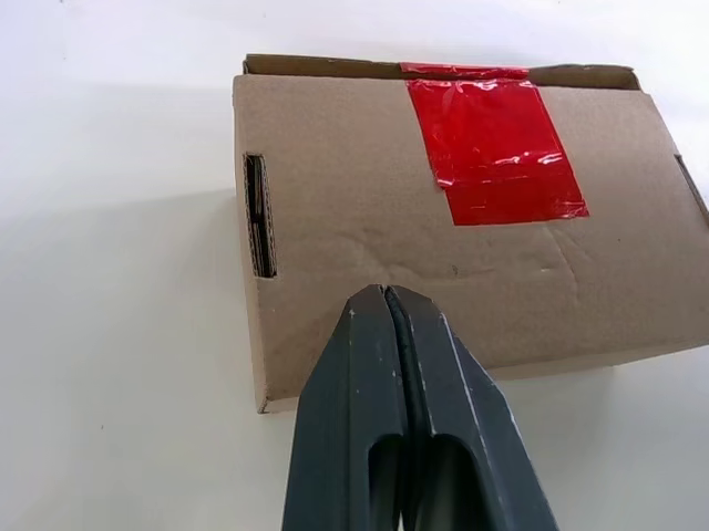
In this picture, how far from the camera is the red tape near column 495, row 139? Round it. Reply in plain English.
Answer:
It's 12 centimeters away.
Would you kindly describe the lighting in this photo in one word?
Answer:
Bright
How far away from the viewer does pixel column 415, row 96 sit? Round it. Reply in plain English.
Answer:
Its depth is about 12 centimeters.
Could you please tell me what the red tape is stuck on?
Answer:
The brown cardboard box
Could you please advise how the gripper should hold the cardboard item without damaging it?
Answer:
Grip gently to avoid crushing
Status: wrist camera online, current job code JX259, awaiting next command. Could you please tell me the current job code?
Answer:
JX259
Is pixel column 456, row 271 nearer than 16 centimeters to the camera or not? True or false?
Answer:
true
